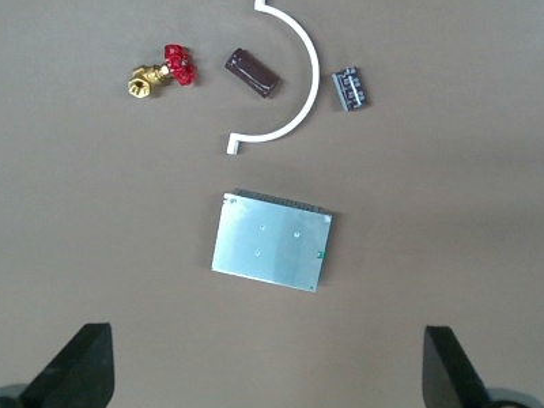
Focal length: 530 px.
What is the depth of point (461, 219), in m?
0.654
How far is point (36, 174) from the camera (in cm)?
67.6
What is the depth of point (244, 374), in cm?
69.9
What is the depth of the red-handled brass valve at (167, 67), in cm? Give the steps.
Actual span ≈ 7.3 cm
Opposite edges: (132, 78), (192, 60)
Span in pixels = sqrt((192 - 132)^2 + (78 - 60)^2) = 63 px
Depth = focal length * actual span / span in pixels = 530 * 7.3 / 63 = 61.4 cm
